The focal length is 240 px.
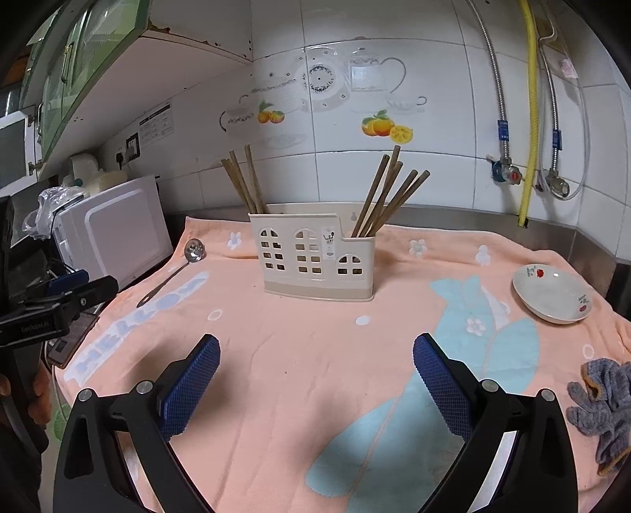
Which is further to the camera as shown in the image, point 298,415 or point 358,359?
point 358,359

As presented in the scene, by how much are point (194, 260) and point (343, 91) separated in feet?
1.738

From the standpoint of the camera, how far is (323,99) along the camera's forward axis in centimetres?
39.8

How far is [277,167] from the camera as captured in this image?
0.498 m

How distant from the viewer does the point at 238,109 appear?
1.478 ft

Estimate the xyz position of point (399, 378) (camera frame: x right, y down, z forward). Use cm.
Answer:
(9.6, 12.3, 24.2)

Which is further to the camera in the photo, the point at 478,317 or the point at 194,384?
the point at 478,317

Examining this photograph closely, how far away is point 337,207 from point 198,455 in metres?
0.382

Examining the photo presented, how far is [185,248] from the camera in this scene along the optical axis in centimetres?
58.0

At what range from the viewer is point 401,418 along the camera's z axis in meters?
0.196

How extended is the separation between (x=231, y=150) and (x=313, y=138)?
20.5 cm

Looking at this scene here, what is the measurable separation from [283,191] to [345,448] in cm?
49.3

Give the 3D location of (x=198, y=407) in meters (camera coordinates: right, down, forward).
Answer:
(-0.131, 0.156, 0.218)

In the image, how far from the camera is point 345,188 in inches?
18.82

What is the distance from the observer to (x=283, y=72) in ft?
1.261

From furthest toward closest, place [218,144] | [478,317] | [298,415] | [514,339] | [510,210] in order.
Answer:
[218,144], [510,210], [478,317], [514,339], [298,415]

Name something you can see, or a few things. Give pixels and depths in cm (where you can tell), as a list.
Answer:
- metal slotted spoon [173,272]: 52.8 cm
- cream utensil holder [318,256]: 35.8 cm
- small white dish [551,294]
- grey cloth [603,399]

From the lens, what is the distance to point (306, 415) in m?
0.213
